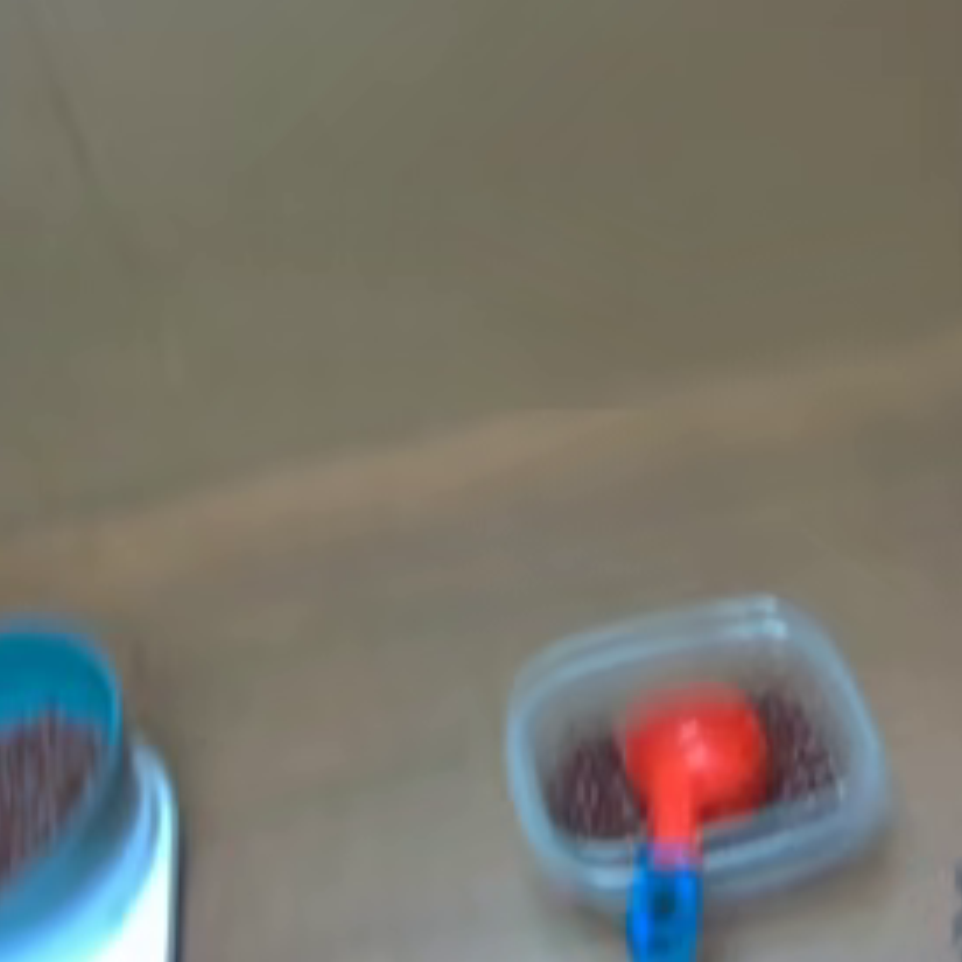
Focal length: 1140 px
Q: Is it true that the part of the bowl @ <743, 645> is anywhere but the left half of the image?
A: yes
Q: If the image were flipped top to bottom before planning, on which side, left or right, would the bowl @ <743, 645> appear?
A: right
